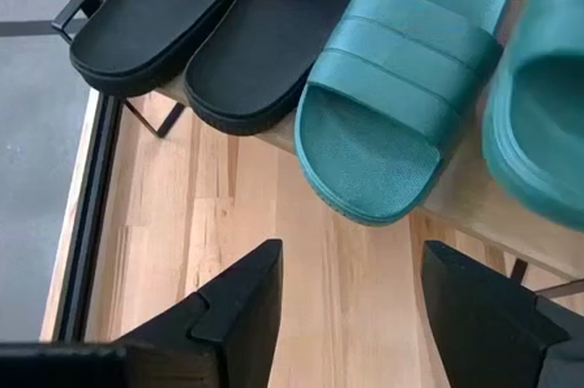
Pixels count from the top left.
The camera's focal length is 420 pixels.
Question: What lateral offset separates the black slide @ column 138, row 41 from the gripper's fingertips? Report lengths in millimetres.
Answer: 141 mm left

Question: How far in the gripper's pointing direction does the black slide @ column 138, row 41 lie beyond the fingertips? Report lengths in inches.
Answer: 8.6 in

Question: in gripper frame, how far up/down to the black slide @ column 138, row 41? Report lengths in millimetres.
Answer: 52 mm up

